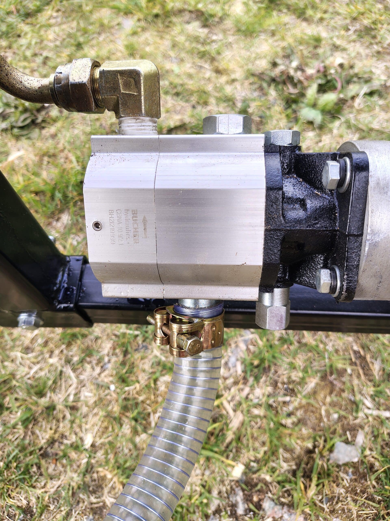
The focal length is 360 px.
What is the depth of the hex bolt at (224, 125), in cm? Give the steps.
Edge pixels: (202, 124), (251, 124)
Actual span ≈ 2.7 cm
Apparent span = 251 - 202 = 49 px
Depth = focal length × actual span / apparent span = 360 × 2.7 / 49 = 19.8 cm
